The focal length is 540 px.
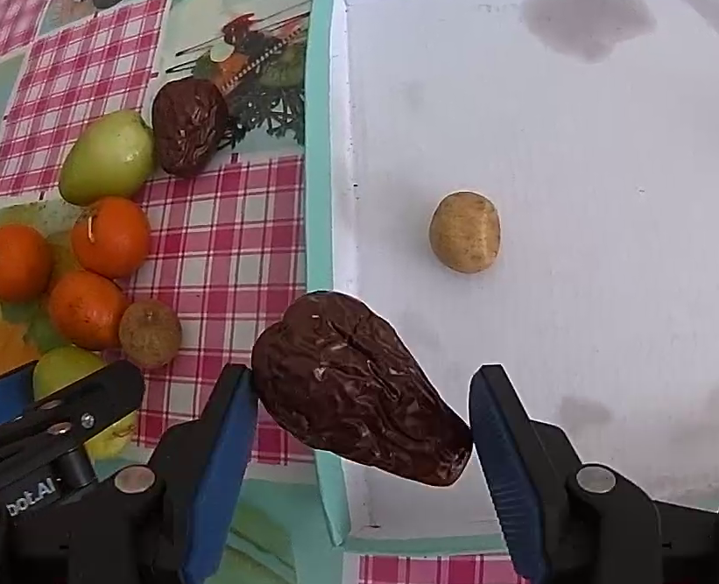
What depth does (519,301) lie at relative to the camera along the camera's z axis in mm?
178

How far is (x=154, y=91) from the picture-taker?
0.25 m

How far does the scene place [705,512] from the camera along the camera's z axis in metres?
0.07

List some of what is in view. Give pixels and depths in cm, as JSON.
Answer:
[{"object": "dark wrinkled fruit", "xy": [357, 398], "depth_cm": 10.5}, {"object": "small tan fruit", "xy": [464, 230], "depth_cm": 16.7}, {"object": "tray", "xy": [324, 130], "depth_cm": 18.8}]

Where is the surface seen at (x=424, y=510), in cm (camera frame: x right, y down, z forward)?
(2.2, 7.4, 17.1)

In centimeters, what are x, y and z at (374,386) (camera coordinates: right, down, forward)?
(0.3, 1.9, 10.6)

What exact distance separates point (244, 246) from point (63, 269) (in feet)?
0.34

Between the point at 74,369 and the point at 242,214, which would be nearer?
the point at 74,369

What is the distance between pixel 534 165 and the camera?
187mm

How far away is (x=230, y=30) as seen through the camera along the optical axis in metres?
0.25

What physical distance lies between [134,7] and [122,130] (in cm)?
12.7

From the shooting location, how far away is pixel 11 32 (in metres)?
0.31

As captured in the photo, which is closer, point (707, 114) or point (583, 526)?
point (583, 526)

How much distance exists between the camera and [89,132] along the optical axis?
0.689 ft

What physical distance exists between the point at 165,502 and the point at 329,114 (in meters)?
0.15

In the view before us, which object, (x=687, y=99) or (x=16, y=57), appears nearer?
(x=687, y=99)

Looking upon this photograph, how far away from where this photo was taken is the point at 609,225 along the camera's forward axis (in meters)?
0.17

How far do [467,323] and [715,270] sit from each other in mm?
93
